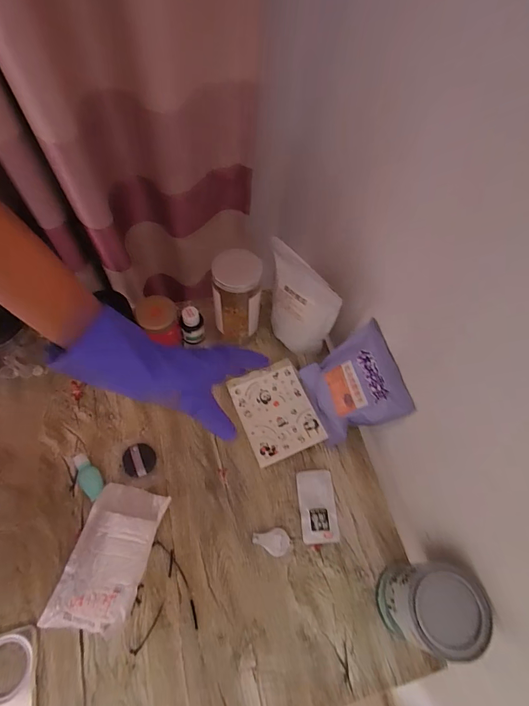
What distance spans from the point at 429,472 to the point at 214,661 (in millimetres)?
718

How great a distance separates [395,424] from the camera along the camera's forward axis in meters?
1.041

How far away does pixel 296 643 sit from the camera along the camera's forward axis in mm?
523

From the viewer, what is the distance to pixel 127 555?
51.9 cm

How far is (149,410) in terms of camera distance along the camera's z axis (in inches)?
26.31

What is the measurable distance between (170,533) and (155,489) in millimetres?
70

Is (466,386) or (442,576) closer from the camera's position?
(442,576)

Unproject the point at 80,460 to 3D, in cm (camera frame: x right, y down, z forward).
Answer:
(-30.1, 17.6, 60.8)

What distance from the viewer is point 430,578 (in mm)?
465

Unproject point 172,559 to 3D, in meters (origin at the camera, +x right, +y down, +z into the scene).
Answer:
(-0.136, 0.307, 0.551)

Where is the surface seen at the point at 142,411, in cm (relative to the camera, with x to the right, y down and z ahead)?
(-21.9, 10.5, 66.3)

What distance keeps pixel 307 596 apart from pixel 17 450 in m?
0.521

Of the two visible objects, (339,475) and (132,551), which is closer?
(132,551)

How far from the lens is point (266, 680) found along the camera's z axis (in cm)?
50.4

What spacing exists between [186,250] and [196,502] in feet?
1.693

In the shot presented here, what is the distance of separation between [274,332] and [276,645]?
496mm

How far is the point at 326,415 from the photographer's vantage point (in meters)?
0.662

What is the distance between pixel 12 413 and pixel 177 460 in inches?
12.33

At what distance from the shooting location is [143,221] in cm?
74.9

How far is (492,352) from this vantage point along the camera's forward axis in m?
0.889

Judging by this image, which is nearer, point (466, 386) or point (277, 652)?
point (277, 652)

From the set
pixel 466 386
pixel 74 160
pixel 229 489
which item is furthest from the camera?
pixel 466 386

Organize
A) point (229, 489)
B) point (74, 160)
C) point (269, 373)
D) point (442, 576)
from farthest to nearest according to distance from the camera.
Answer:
point (269, 373) → point (229, 489) → point (74, 160) → point (442, 576)
